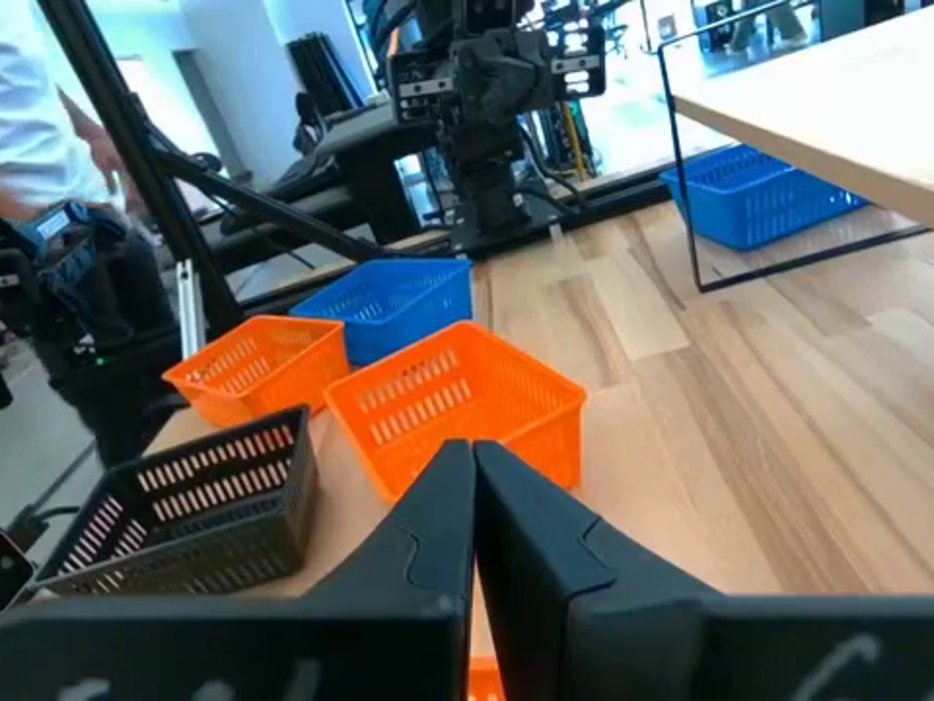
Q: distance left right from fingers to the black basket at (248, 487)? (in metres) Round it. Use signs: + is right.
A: -0.13
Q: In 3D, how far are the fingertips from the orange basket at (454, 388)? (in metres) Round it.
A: 0.34
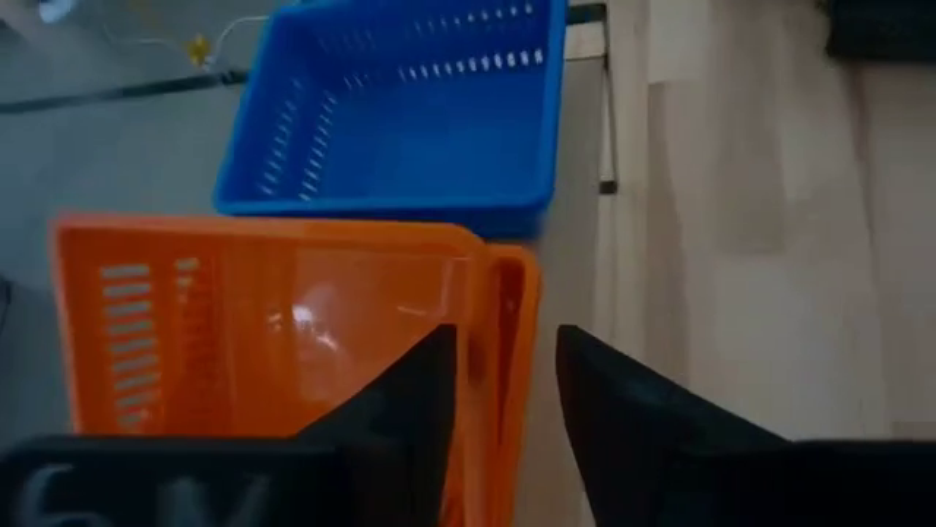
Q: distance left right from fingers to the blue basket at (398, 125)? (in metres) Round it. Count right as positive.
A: -0.05
